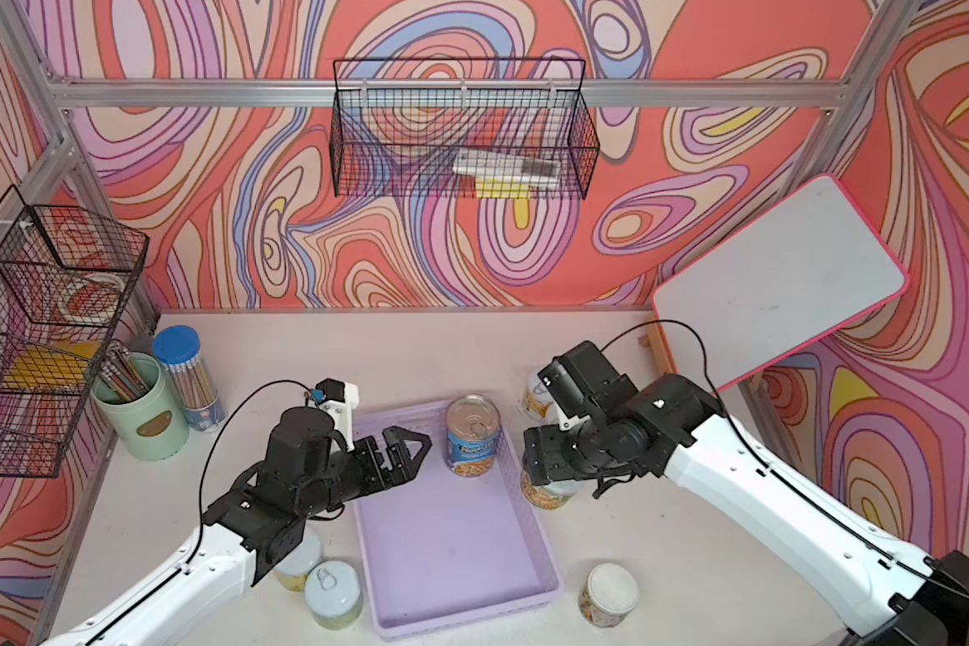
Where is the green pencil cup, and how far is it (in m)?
(133, 394), 0.938 m
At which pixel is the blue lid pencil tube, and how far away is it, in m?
(179, 349), 0.906 m
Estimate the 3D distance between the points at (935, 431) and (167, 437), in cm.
108.1
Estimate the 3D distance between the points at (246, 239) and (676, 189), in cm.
77.3
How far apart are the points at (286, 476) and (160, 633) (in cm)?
18.3
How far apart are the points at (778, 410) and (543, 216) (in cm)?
56.3
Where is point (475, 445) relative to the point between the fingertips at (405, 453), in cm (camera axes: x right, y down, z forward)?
10.4, 0.3, 11.0
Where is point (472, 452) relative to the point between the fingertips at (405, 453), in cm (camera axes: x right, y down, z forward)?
10.0, 1.6, 12.0
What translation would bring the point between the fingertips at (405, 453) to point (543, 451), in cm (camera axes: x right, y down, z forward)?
15.9, -1.8, -10.8
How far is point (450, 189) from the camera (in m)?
1.075
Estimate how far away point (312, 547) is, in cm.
86.2
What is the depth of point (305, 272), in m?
1.197
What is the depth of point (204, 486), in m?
0.635
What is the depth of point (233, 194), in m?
1.065
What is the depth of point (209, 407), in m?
0.996
